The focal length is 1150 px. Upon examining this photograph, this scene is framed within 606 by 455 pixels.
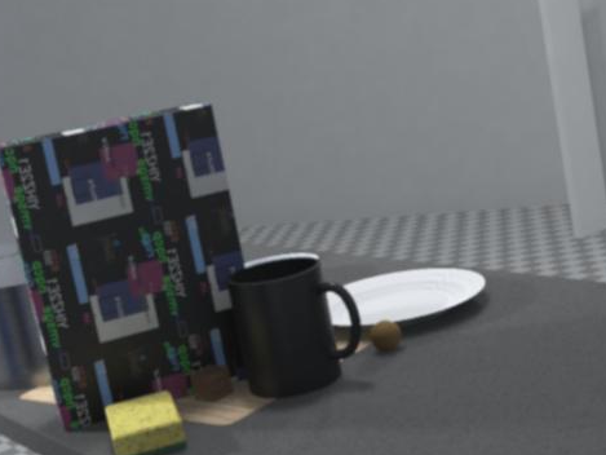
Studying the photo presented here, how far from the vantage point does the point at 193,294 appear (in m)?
1.11

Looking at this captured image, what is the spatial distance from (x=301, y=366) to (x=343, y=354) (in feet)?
0.13

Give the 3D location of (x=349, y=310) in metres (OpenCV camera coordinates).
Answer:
(0.042, 0.076, 1.052)

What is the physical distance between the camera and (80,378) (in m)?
1.09

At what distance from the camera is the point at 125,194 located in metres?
1.08

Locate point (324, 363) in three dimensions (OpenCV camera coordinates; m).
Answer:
(0.020, 0.126, 1.071)

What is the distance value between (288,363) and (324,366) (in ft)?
0.12

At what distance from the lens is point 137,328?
3.608 feet

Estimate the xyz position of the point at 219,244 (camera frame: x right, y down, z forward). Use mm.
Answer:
(-81, 17, 1114)

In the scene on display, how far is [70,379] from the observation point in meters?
1.09

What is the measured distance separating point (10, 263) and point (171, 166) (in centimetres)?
41.0

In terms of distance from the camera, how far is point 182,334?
111.4 centimetres

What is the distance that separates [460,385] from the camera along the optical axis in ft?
3.30

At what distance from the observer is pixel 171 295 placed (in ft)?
3.63

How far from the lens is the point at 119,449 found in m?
0.97
